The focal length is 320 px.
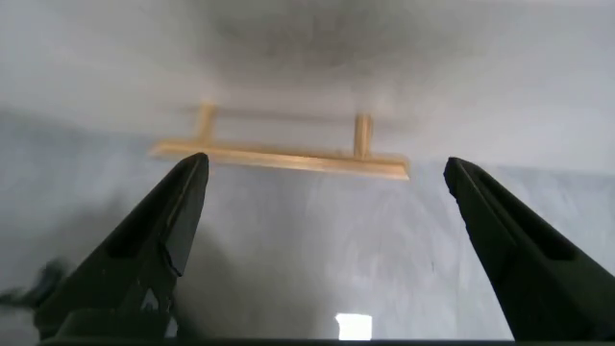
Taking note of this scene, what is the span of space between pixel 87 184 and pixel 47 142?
12.3 cm

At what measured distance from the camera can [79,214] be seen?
1.981 feet

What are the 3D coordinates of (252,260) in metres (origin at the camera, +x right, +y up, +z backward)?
(-0.100, -0.163, -0.578)

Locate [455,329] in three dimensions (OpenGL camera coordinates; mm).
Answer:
(265, -279, -555)

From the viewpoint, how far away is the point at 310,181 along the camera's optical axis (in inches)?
23.37

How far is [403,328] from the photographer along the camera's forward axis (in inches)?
22.19

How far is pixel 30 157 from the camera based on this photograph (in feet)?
2.027

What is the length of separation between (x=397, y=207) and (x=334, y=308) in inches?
8.54

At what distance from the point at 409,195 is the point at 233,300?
0.380m

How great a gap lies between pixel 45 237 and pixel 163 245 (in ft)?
2.268

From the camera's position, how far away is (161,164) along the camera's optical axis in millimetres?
610

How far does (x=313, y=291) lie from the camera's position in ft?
1.869

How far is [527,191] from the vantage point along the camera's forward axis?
0.588 meters

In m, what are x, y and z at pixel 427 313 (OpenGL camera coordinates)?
(0.216, -0.255, -0.563)

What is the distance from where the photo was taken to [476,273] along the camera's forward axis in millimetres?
566

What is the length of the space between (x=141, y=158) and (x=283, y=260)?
33.9cm

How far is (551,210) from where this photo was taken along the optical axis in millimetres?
581

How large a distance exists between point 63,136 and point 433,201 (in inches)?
28.75
